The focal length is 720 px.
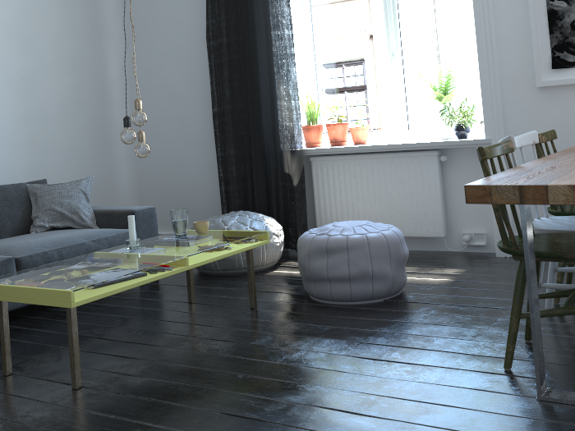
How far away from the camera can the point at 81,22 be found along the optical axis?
5.82 meters

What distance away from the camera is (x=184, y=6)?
5.91 m

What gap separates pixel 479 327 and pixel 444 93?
2.27m

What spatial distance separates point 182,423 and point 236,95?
136 inches

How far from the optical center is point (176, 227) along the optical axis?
397 centimetres

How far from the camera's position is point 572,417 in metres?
2.39

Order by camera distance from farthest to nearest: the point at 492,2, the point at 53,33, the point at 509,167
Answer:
1. the point at 53,33
2. the point at 492,2
3. the point at 509,167

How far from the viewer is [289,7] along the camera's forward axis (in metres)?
5.28

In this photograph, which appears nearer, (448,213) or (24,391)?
(24,391)

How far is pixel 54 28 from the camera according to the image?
558 cm

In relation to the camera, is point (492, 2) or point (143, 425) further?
point (492, 2)

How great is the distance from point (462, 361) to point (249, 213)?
2.37 m

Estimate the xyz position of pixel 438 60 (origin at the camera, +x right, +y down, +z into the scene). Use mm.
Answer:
(1132, -1157, 5366)

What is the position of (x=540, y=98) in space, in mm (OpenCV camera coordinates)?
(1591, -740, 4581)

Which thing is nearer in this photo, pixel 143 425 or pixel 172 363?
pixel 143 425

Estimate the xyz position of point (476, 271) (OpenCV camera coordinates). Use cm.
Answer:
(113, 32, 449)

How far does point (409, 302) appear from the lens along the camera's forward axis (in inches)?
153

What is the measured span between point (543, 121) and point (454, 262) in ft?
3.45

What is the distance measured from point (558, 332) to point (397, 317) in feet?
2.38

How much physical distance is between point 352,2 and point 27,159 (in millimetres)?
2819

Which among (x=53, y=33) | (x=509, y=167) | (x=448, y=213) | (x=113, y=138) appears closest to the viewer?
(x=509, y=167)

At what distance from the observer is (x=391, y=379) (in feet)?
9.23

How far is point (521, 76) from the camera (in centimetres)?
462
